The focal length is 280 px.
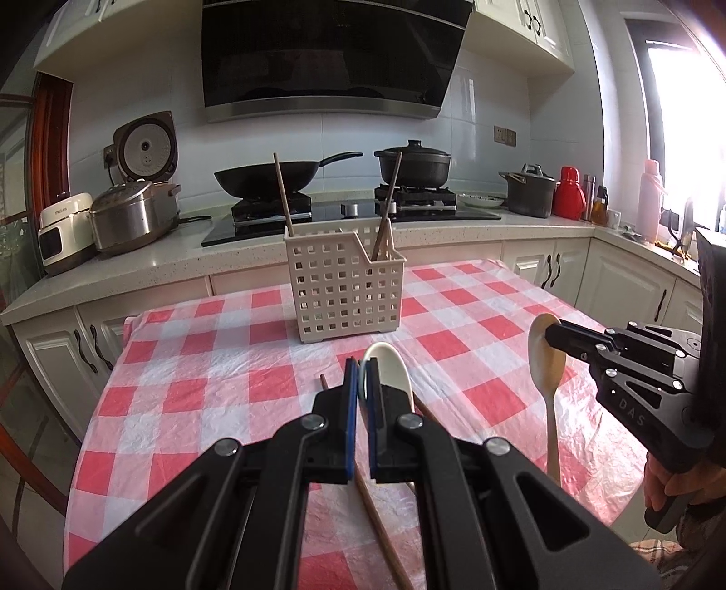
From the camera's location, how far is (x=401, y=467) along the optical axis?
0.067 m

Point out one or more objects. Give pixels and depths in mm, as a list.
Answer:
- beige perforated plastic utensil basket [347, 290]: 352 mm

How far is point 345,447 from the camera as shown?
0.074 meters

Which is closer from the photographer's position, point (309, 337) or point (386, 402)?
point (386, 402)

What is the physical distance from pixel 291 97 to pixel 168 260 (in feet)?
2.310

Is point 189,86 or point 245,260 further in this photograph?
point 189,86

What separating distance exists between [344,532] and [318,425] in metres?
0.153

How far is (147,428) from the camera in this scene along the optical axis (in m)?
0.218

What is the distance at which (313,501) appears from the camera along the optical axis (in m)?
0.177

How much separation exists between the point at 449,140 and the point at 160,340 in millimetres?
1334

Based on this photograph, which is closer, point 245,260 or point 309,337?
point 309,337

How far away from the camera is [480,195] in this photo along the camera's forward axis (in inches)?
50.73

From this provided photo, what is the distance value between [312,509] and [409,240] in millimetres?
523

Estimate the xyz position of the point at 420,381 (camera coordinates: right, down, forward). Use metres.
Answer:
(0.067, 0.094, 0.304)

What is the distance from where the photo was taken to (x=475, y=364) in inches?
12.79

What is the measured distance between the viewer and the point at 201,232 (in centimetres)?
66.8

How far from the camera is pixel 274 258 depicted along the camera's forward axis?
1.656ft

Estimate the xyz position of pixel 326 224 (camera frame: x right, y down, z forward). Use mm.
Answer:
(-50, -105, 386)
